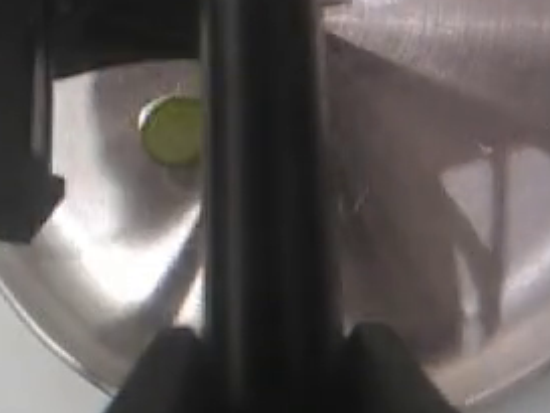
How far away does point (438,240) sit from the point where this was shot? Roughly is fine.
29 centimeters.

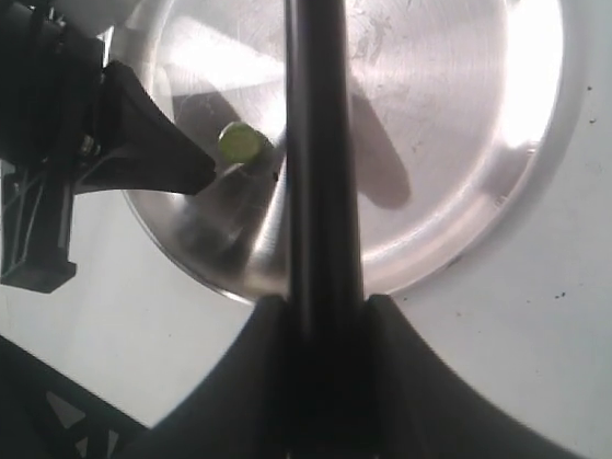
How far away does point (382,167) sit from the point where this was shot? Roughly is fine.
29 centimeters.

